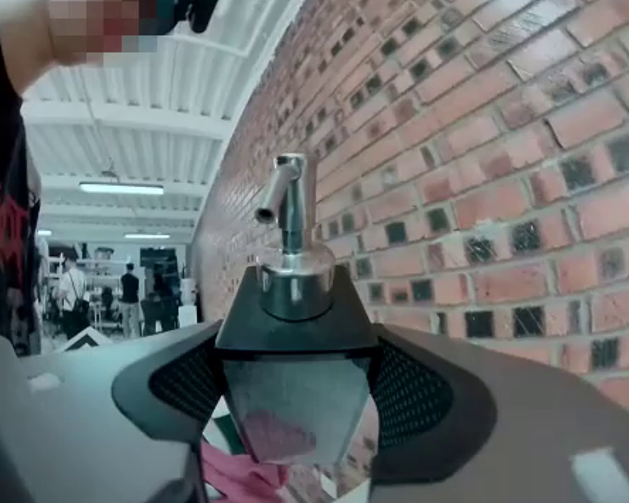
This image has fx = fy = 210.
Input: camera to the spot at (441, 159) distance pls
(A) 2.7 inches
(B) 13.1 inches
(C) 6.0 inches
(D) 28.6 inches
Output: (B)
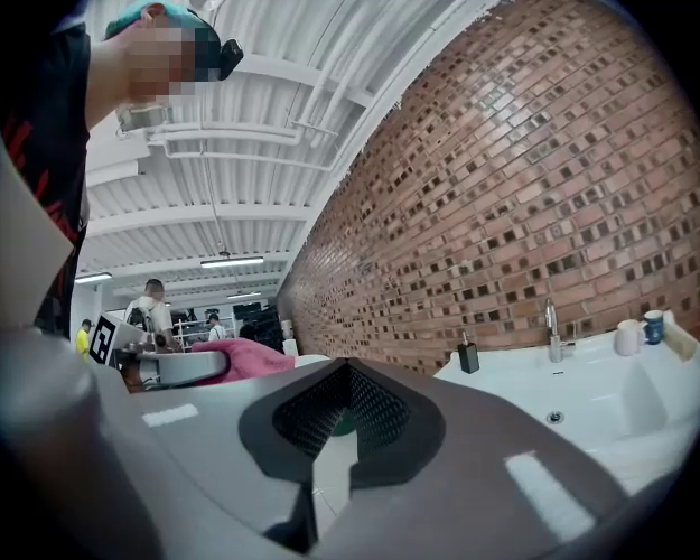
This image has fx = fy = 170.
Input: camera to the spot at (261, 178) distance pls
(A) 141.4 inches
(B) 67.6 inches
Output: (B)
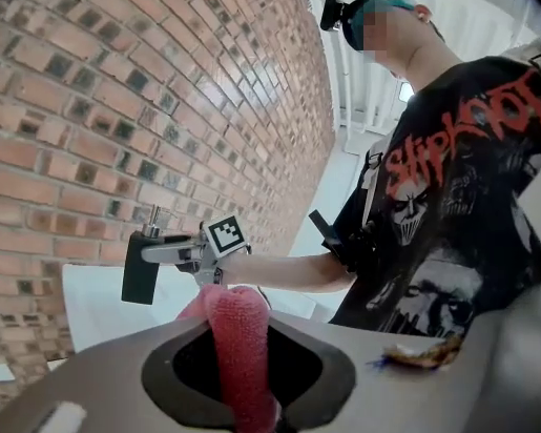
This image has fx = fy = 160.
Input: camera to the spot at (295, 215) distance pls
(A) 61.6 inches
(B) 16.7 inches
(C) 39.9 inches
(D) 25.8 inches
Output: (A)
